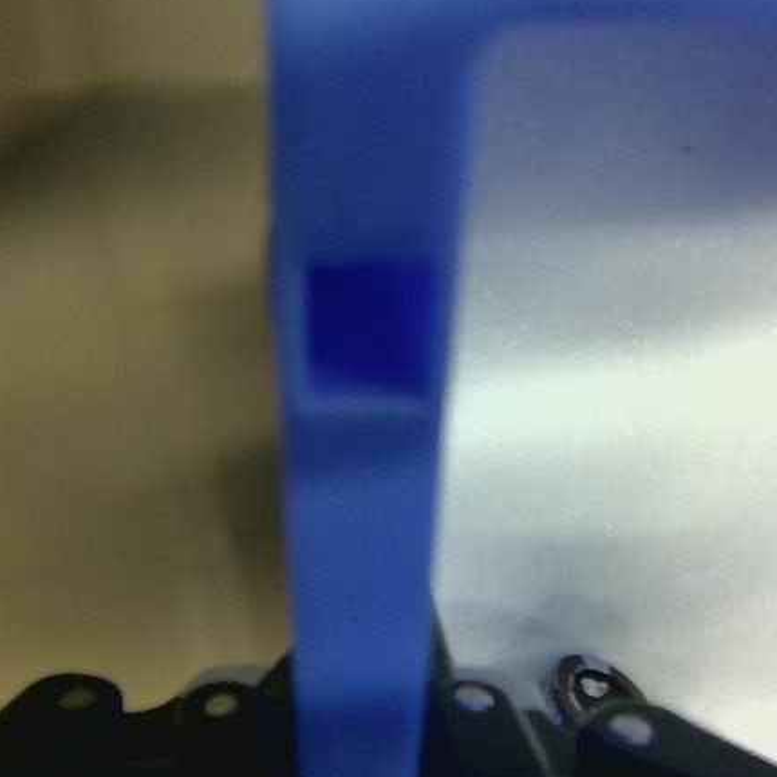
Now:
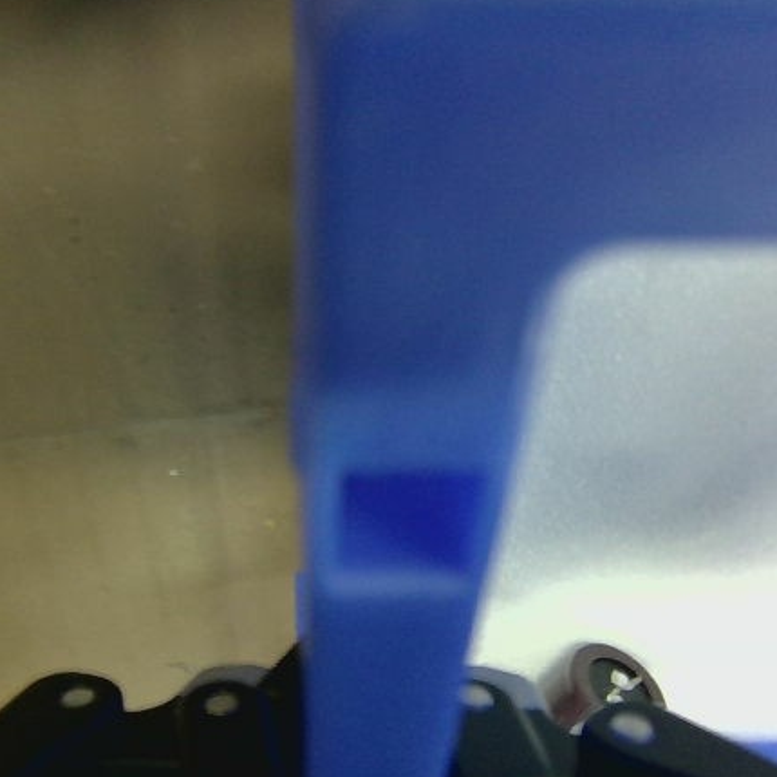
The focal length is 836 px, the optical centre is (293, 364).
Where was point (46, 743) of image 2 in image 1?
on the gripper
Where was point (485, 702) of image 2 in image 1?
on the gripper
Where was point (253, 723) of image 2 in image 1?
on the gripper
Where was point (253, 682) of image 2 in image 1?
on the gripper
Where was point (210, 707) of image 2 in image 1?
on the gripper
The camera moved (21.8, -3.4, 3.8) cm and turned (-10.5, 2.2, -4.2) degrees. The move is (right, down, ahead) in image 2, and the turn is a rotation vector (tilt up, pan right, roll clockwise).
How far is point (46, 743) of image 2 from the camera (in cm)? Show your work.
Same point in image 1: it moves with the camera, so can't triangulate
Depth: about 10.3 cm
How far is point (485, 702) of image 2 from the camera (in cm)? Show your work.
Same point in image 1: it moves with the camera, so can't triangulate
Depth: about 11.6 cm
